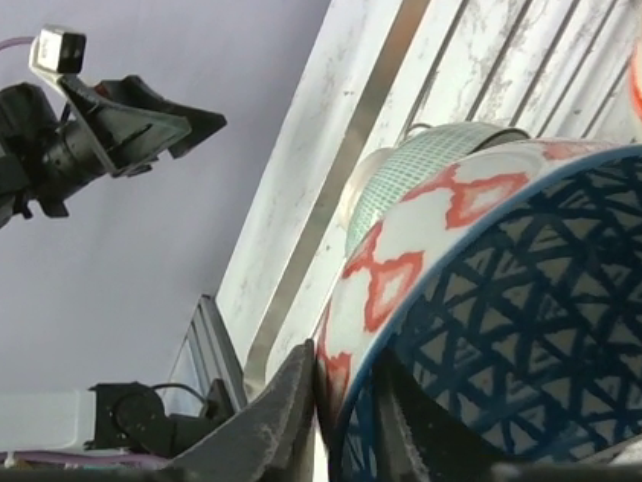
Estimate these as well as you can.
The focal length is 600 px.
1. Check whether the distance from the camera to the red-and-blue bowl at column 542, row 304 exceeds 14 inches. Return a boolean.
False
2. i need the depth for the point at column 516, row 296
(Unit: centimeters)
Roughly 18.5 centimeters from the viewpoint.
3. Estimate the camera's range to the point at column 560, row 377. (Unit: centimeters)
Roughly 18.9 centimeters.
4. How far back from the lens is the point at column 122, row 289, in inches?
34.9 inches.
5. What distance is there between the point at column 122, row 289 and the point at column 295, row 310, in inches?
It comes to 15.4 inches.
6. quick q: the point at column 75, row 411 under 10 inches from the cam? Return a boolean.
False
